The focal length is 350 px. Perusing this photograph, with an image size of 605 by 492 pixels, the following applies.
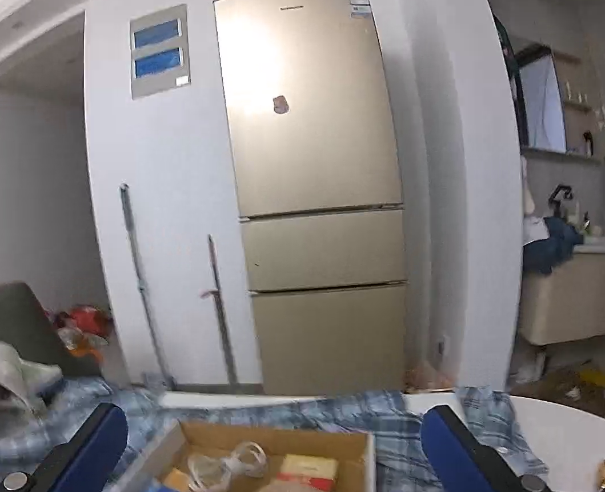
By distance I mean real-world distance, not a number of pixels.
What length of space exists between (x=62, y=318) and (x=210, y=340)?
1790 millimetres

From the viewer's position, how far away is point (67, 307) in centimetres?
280.1

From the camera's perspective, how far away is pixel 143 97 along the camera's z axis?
1.57 meters

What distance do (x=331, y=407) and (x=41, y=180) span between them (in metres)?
3.34

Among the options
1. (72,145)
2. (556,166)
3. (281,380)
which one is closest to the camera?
(281,380)

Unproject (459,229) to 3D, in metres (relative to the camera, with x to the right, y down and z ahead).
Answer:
(0.600, -0.081, 1.259)

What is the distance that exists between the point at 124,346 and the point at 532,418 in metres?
1.99

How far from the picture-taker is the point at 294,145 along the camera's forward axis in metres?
1.08

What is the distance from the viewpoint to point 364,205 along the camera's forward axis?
1094 mm

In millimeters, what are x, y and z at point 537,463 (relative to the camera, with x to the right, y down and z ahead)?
(257, 210, 254)

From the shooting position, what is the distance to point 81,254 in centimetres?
306.7

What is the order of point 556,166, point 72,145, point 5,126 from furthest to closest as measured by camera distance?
point 72,145
point 5,126
point 556,166

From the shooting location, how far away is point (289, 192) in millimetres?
1104

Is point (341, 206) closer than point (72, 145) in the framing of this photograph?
Yes

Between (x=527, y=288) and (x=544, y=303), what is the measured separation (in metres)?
0.10

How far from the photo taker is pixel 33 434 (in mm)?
321

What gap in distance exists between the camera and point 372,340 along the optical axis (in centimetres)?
115.8

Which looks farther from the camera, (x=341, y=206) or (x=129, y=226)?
(x=129, y=226)

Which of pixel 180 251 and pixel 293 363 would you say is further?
pixel 180 251

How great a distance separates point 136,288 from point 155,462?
62.52 inches

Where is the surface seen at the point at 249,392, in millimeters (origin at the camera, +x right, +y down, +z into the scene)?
(-274, 774, 1731)

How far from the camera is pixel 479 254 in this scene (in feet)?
3.84

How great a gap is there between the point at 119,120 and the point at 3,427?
166.1 centimetres
